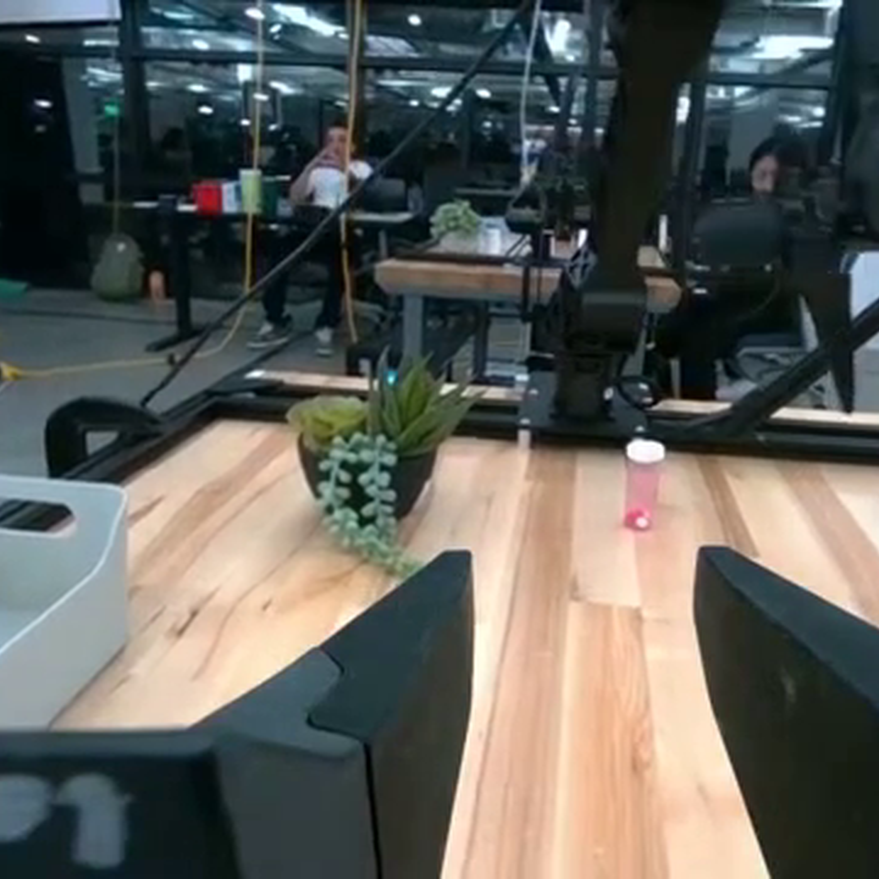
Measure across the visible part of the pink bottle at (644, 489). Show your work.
Actual size ≈ 6.6 cm
Endpoints: (644, 440), (644, 528)
Apparent size = 528 - 440 = 88 px
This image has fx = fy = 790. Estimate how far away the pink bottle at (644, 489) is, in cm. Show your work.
Depth = focal length × actual size / apparent size = 790 × 6.6 / 88 = 59.2 cm
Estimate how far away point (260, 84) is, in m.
3.87
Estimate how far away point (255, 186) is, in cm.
378.8
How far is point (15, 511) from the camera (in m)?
0.51
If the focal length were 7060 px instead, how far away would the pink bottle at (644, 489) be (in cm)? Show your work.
Depth = focal length × actual size / apparent size = 7060 × 6.6 / 88 = 529.5 cm
